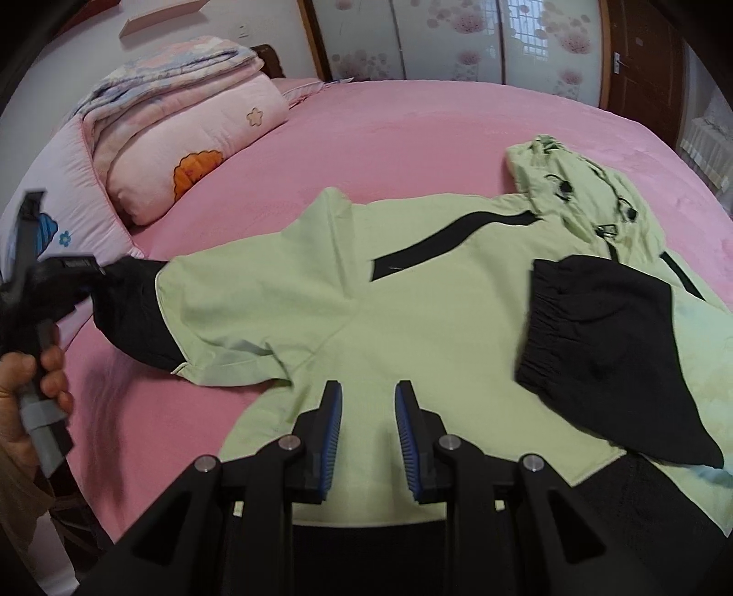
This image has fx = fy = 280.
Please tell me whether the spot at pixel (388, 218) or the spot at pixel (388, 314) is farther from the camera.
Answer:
the spot at pixel (388, 218)
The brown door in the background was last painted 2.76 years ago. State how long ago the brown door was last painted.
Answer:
The brown door was last painted 2.76 years ago.
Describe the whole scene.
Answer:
A light green and black jacket is spread out on a pink bed, with folded bedding at the left and a brown door and patterned panels in the background. Two dark gripper jaws reach in from the bottom, and a hand holding another dark gripper device is at the left edge.
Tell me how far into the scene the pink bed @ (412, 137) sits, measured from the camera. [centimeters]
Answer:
47 centimetres
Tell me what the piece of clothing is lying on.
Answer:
The jacket is lying on the pink bed.
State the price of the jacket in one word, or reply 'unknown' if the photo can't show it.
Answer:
Unknown
